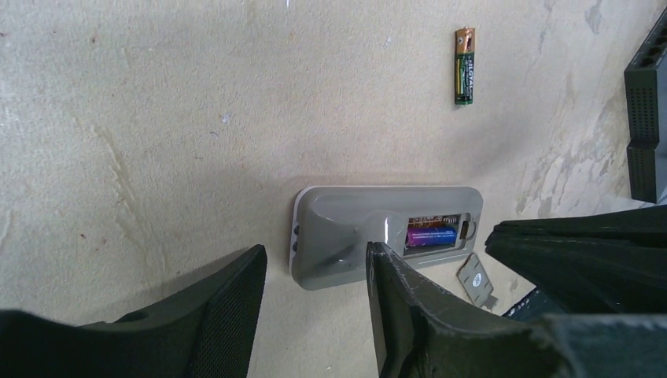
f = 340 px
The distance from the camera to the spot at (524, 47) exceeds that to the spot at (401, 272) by 12.8cm.
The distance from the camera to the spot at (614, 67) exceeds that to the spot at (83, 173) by 21.4cm.
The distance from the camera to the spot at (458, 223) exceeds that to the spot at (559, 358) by 16.7cm.
